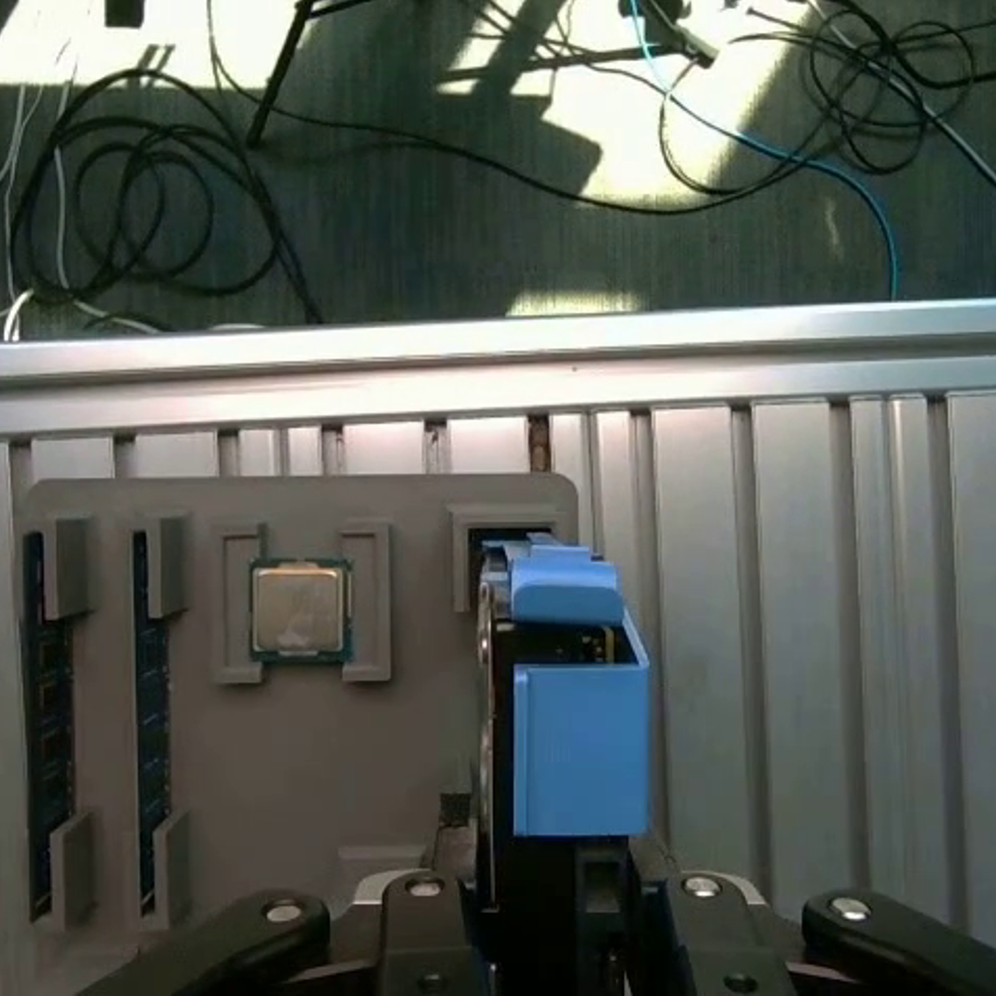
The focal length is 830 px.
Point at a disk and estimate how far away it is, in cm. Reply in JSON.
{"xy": [568, 706], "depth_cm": 11.0}
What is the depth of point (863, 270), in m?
1.18
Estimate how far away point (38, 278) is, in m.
1.14
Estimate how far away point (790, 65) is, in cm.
116.4
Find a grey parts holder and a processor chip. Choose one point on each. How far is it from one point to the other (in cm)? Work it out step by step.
Grey parts holder: at (404, 769), depth ≈ 31.2 cm
Processor chip: at (299, 612), depth ≈ 29.8 cm
Difference in the image plane ≈ 7.1 cm
Depth difference = 31.2 - 29.8 = 1.4 cm
Distance = √(difference in the image plane² + depth difference²) = √(7.1² + 1.4²) = 7.2 cm
